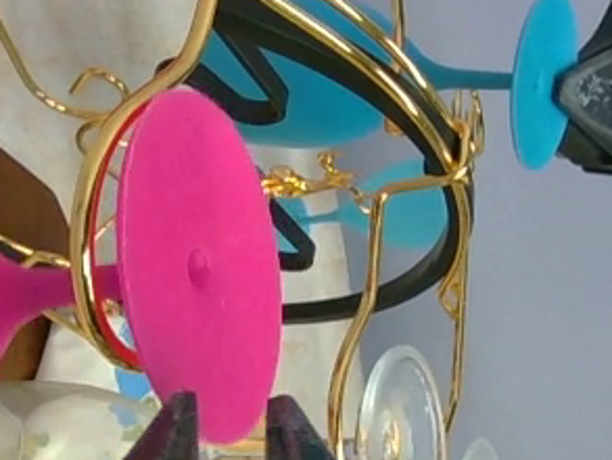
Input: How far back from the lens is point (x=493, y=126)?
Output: 35 in
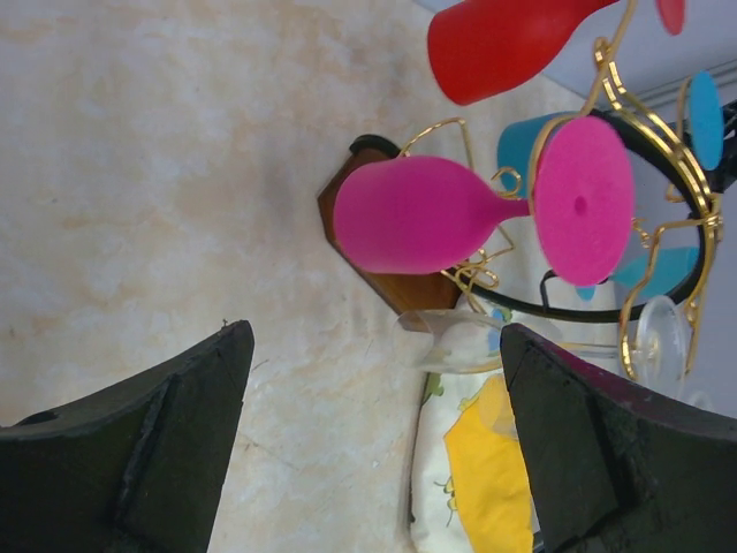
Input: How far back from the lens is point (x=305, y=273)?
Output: 17 in
